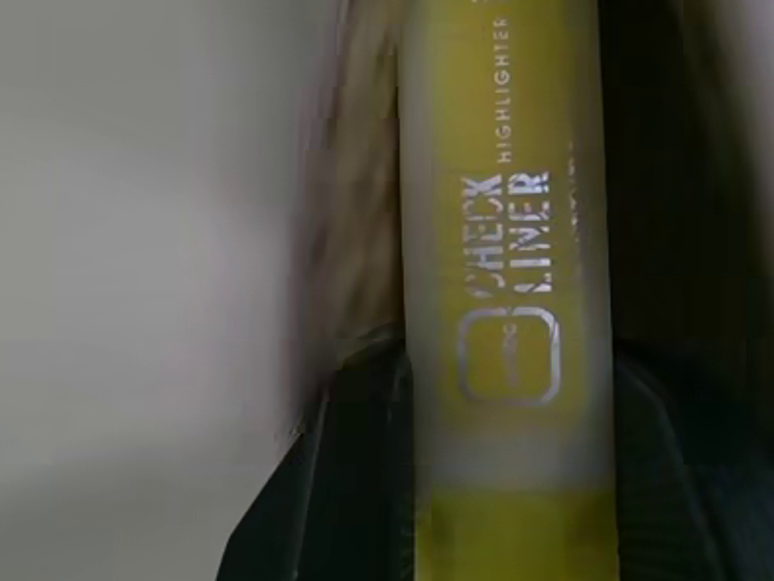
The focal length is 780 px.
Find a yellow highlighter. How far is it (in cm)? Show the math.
Pixel: (507, 286)
Edges: (407, 316), (610, 312)
Size in pixels = √((610 − 407)² + (316 − 312)²) = 203 px
Real size ≈ 2.3 cm
Distance from the camera = focal length × real size / size in pixels = 780 × 2.3 / 203 = 8.8 cm
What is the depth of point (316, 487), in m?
0.068
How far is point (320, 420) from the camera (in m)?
0.078
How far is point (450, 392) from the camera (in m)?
0.088
